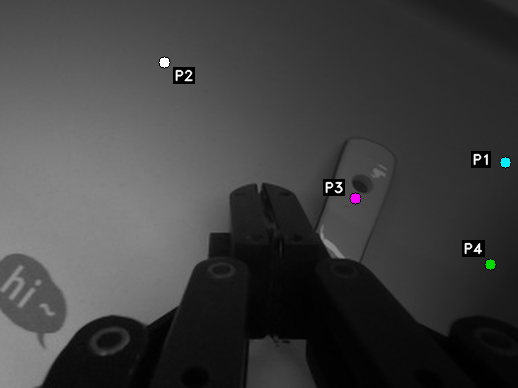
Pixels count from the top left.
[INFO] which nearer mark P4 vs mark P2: mark P4
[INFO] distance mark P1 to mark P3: 5.2 centimetres
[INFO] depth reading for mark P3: 12.1 centimetres
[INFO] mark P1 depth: 12.4 centimetres
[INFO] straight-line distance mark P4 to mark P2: 13.5 centimetres
